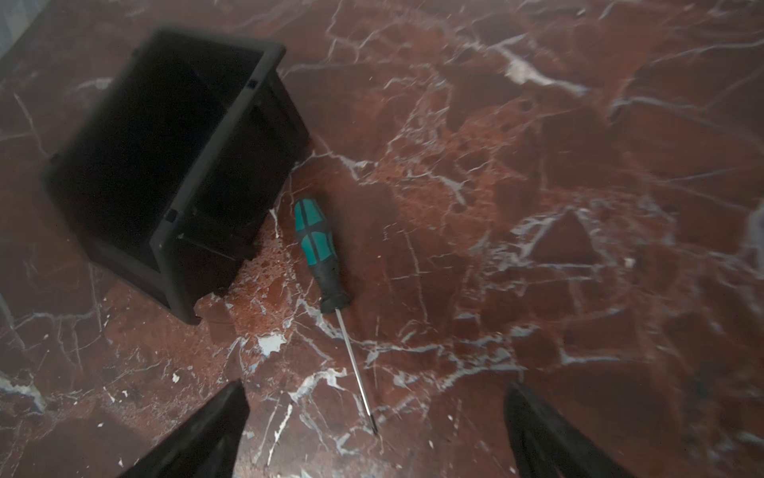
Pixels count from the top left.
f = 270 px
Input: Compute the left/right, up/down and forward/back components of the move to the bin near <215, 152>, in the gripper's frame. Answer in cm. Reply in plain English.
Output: Measured from the fingertips in the gripper's frame, the bin near <215, 152> lies 9.1cm left, 5.9cm up and 10.2cm forward.
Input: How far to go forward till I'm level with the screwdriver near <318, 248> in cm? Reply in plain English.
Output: In the gripper's forward direction, the gap from the tips to the screwdriver near <318, 248> measures 10.6cm.
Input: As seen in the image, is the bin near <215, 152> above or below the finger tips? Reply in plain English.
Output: The bin near <215, 152> appears above the finger tips in the image.
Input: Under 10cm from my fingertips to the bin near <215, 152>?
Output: No
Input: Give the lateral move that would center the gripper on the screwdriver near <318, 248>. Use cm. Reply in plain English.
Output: Compared with the fingertips, the screwdriver near <318, 248> sits off to the side by 3.6cm left.
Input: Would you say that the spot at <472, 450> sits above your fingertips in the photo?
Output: No.
